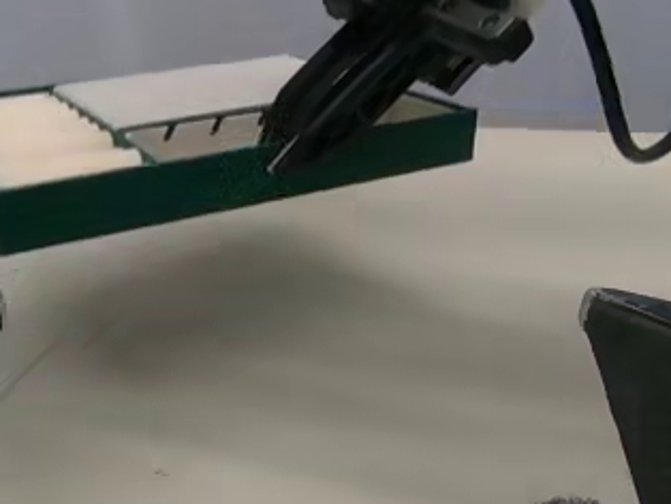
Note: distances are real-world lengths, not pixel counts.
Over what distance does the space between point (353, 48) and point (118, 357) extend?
177 millimetres

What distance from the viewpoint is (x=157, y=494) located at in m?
0.308

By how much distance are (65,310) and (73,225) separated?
0.445 feet

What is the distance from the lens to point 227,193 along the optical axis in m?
0.332

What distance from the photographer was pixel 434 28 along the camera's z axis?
0.313 metres

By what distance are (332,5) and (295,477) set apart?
181mm

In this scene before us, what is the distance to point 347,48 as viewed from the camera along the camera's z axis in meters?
0.326

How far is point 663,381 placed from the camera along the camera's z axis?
9.0cm

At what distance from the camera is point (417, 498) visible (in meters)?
0.301

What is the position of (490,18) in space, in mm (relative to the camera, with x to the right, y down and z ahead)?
(54, -84, 310)

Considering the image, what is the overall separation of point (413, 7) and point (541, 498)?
178mm

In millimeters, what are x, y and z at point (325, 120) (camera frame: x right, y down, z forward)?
(-5, -50, 323)

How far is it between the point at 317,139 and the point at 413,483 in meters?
0.132

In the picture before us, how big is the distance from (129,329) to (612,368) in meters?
0.336

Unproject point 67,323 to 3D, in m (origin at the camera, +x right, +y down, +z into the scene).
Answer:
(-0.137, 0.037, 0.418)

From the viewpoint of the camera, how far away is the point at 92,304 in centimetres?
43.4

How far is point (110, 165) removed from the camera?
0.321m

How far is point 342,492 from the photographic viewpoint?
306 mm
